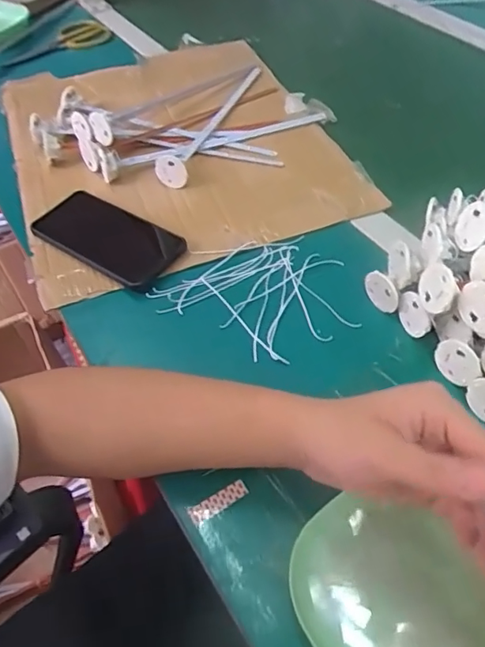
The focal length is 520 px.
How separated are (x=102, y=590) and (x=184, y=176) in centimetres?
49.5

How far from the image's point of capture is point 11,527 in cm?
49.6

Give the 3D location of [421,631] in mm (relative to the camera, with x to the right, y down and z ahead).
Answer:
(108, 186, 314)

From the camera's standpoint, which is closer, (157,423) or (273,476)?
(157,423)

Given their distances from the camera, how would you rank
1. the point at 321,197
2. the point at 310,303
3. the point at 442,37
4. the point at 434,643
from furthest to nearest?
the point at 442,37 → the point at 321,197 → the point at 310,303 → the point at 434,643

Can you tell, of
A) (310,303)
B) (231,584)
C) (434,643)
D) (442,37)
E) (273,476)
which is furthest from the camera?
(442,37)

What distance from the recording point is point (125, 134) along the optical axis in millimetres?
677

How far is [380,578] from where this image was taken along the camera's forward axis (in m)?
0.336

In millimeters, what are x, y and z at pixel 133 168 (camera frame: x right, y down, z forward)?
(-135, -190, 639)

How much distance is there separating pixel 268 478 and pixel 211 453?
69 mm

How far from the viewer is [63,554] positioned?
22.43 inches

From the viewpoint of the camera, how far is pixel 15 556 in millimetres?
506

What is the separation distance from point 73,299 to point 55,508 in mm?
223

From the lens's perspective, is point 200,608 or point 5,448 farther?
point 200,608

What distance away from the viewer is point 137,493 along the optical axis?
0.848 m

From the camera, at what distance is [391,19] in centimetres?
94.3

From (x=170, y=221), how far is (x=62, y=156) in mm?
213

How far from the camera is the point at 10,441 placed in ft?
1.178

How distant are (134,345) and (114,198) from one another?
21.1 cm

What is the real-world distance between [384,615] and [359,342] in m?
0.212

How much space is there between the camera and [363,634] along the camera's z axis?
31.1 cm

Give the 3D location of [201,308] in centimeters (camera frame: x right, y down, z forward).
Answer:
(-4.0, -1.5, 49.7)

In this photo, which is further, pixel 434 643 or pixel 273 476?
pixel 273 476
